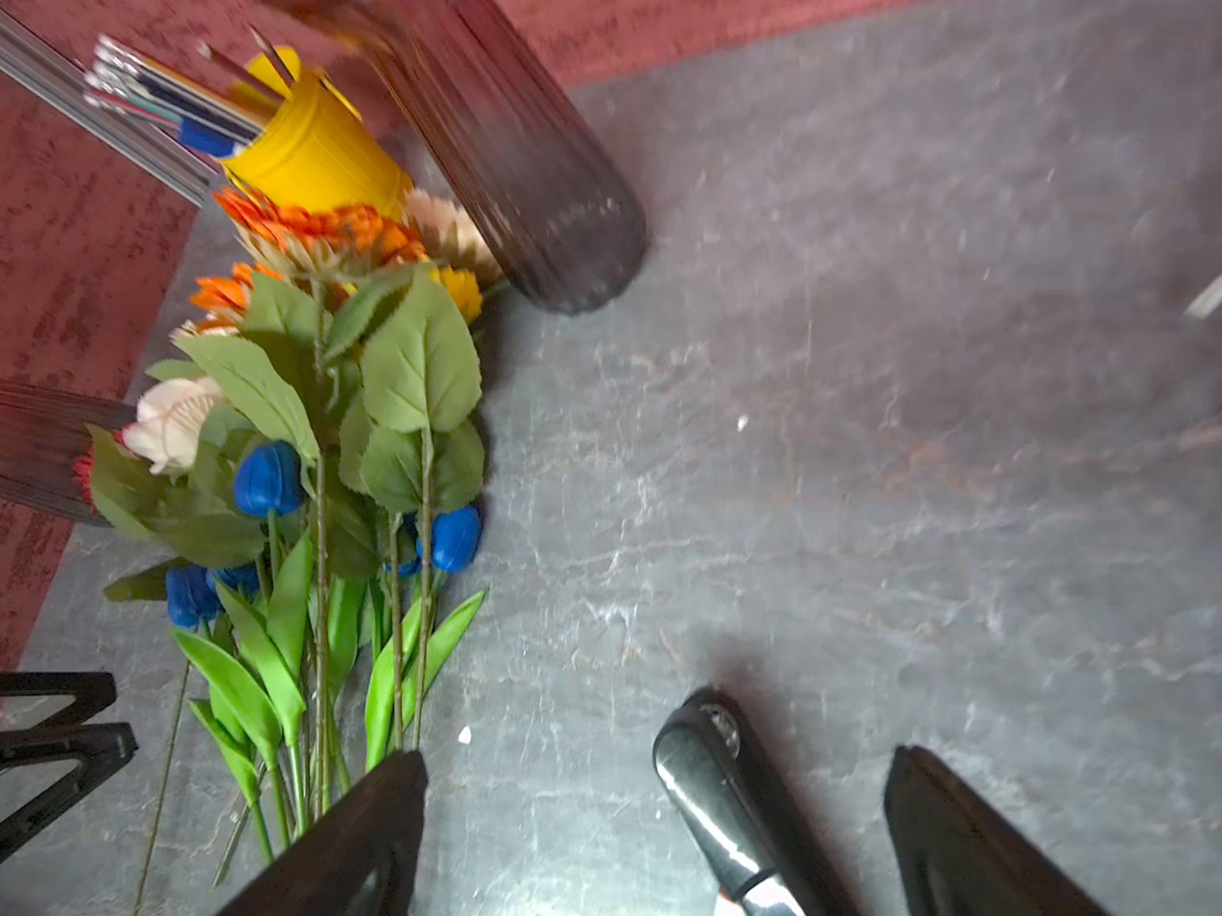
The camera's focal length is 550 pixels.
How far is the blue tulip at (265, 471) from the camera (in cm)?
31.7
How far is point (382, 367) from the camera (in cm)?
30.7
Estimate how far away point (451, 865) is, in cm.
31.0
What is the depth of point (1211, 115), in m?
0.278
